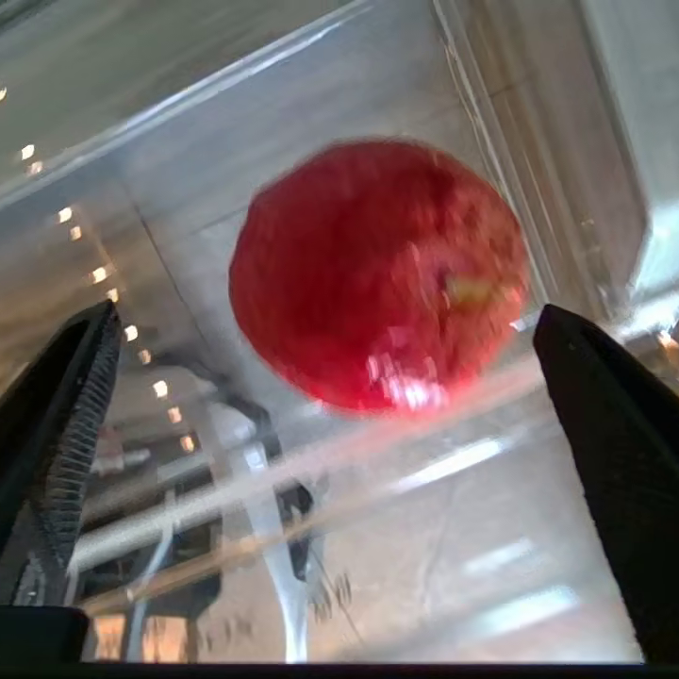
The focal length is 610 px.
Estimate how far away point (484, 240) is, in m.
0.140
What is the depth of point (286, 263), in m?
0.141
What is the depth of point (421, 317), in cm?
13.7
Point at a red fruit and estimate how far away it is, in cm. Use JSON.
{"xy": [376, 274], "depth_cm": 13.4}
